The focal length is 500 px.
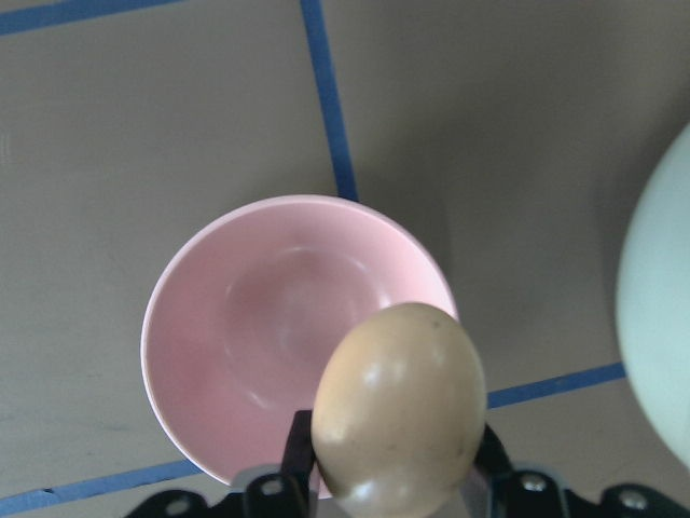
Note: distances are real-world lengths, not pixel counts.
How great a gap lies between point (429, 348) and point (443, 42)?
16.3 centimetres

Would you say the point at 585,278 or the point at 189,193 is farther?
the point at 585,278

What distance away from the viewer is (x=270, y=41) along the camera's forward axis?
0.224m

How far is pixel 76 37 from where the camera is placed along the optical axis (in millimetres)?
217

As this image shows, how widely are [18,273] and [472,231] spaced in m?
0.217

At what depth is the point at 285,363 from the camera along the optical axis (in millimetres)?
240

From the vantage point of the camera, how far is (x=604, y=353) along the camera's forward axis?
261 millimetres

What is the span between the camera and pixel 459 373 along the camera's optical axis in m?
0.122

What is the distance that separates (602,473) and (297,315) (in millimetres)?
191

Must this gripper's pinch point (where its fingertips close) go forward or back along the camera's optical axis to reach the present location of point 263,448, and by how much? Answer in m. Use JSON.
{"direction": "forward", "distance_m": 0.062}

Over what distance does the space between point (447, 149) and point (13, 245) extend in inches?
8.19

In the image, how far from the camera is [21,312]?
0.236 m

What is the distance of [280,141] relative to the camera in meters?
0.231

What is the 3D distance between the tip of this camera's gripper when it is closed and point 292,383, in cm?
9.0

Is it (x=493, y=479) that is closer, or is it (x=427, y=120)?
(x=493, y=479)

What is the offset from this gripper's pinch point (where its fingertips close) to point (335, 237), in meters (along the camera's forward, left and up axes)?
(0.052, 0.018, 0.067)

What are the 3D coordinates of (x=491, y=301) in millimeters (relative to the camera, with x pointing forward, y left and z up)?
(251, -71, -22)

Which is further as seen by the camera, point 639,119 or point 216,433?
point 639,119

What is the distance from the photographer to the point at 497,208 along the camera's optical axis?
0.798 feet

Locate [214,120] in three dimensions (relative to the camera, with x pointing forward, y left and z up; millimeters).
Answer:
(228, 62, 63)

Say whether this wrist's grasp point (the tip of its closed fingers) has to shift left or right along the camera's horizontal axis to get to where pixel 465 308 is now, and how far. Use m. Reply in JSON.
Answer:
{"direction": "right", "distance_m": 0.046}

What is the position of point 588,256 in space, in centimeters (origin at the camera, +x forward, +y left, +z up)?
(25.1, -12.0, 0.1)

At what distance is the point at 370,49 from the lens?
0.228 meters

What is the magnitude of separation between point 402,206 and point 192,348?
4.54 inches

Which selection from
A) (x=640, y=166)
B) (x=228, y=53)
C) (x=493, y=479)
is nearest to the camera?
(x=493, y=479)

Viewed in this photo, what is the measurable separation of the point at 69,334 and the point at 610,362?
27.4 cm

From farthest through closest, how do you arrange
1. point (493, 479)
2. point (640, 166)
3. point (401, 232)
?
point (640, 166)
point (401, 232)
point (493, 479)
